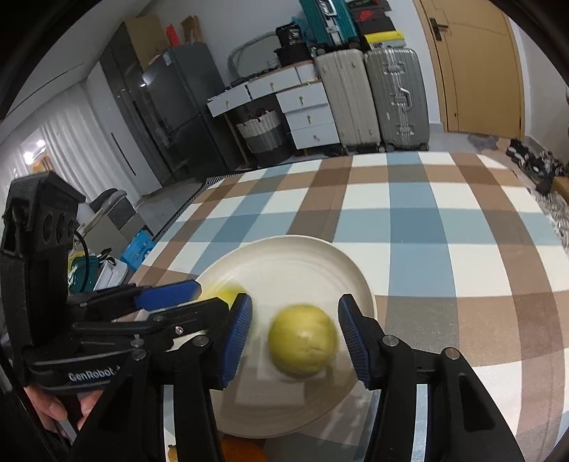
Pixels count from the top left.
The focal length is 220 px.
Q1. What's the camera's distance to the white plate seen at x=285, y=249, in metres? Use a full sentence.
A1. In this image, the depth of the white plate seen at x=285, y=249 is roughly 0.24 meters.

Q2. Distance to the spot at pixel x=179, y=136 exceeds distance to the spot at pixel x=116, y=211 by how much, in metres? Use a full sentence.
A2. The difference in camera distance, the spot at pixel x=179, y=136 minus the spot at pixel x=116, y=211, is 0.64 meters.

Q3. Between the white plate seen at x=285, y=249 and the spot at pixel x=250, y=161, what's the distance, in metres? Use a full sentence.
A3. The white plate seen at x=285, y=249 and the spot at pixel x=250, y=161 sit about 2.19 meters from each other.

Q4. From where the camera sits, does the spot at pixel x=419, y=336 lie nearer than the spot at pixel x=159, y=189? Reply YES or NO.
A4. YES.

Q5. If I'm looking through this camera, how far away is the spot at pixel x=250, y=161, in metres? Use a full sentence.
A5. The spot at pixel x=250, y=161 is at a depth of 2.17 meters.

